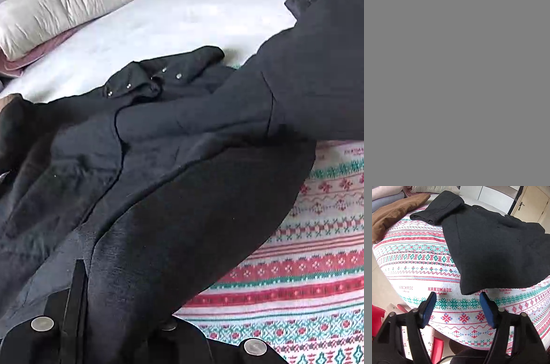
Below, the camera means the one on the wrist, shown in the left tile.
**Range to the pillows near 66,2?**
114.4 centimeters.

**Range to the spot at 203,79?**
51.9 centimeters.

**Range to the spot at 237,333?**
25.8 centimeters.

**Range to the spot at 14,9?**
103.1 centimeters.

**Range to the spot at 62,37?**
124.6 centimeters.

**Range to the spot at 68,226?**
37.3 centimeters.

